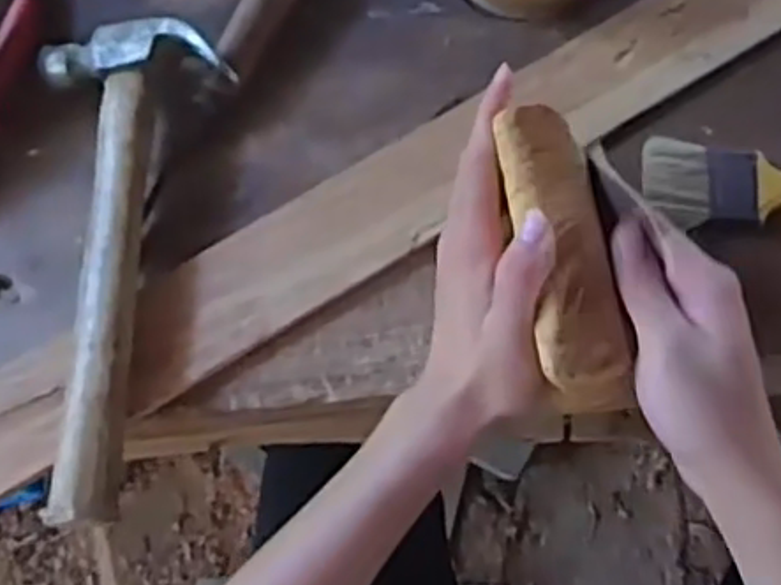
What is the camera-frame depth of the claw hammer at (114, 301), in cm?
53.5
